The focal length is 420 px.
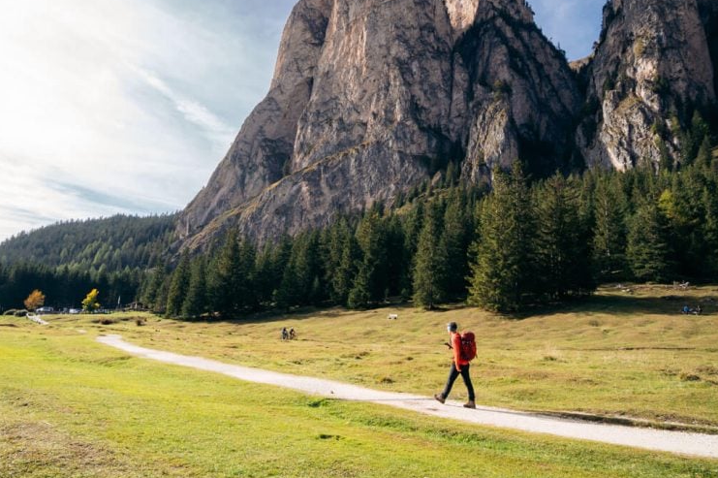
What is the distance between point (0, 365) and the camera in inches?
839

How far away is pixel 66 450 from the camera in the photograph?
8184 millimetres

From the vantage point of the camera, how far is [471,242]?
7421cm

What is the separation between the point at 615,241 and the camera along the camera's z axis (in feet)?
263

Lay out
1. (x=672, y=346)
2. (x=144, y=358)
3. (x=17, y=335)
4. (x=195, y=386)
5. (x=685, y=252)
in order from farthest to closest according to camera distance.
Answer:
1. (x=685, y=252)
2. (x=17, y=335)
3. (x=672, y=346)
4. (x=144, y=358)
5. (x=195, y=386)

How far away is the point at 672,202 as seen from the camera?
79716 mm

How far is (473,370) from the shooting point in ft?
78.3

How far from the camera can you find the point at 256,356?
33.0 m

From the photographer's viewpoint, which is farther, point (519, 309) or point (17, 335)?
point (519, 309)

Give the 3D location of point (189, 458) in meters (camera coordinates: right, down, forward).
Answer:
(-3.52, 4.51, 8.61)

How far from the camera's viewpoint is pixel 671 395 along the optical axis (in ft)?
57.8

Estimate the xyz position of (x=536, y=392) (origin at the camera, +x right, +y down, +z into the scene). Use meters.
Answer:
(7.63, 6.62, 18.74)

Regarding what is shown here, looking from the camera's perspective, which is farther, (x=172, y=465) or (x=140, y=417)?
(x=140, y=417)

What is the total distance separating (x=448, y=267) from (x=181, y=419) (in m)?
65.4

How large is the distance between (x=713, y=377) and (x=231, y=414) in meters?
21.9

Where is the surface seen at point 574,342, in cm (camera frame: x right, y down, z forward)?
(2012, 972, 4068)

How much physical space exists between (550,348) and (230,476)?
37033 millimetres

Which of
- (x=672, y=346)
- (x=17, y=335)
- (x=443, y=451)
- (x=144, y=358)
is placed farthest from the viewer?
(x=17, y=335)

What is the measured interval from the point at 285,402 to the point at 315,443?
6608 millimetres

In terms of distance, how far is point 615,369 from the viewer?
24.1 metres

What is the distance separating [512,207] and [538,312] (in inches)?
620

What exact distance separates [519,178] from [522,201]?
4669 mm
